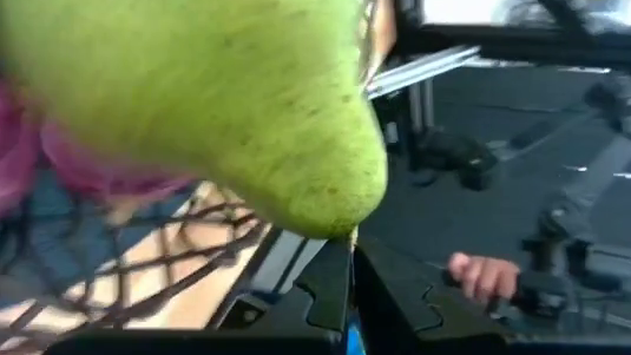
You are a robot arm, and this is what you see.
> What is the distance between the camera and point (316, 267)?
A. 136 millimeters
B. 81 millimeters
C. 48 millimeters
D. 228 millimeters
B. 81 millimeters
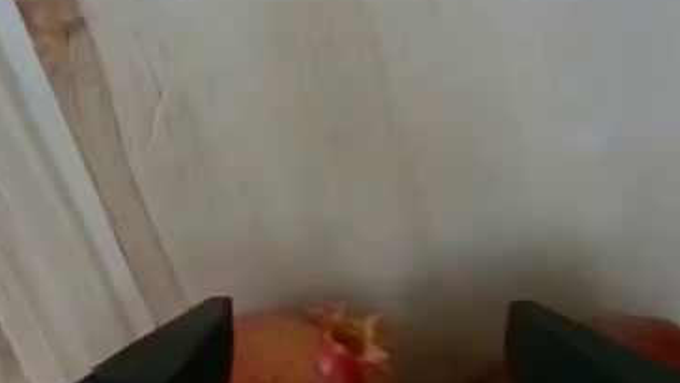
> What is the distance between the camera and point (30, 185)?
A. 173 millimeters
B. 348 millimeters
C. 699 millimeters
A. 173 millimeters
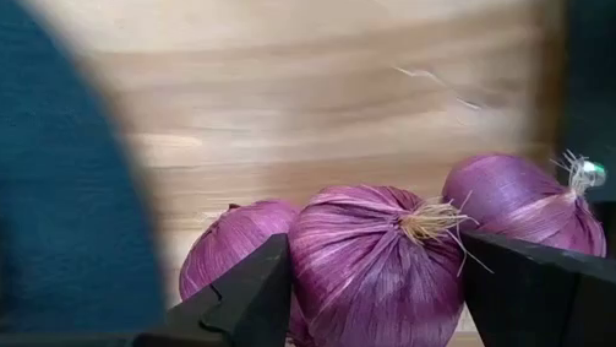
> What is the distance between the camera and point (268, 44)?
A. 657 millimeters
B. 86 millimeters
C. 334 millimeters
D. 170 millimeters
D. 170 millimeters
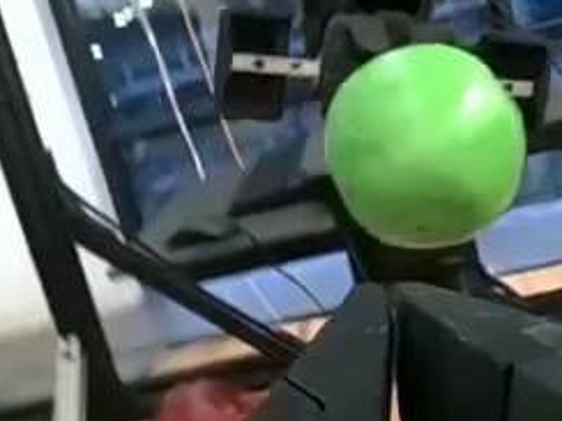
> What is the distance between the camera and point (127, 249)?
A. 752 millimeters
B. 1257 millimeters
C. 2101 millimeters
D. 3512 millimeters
A. 752 millimeters
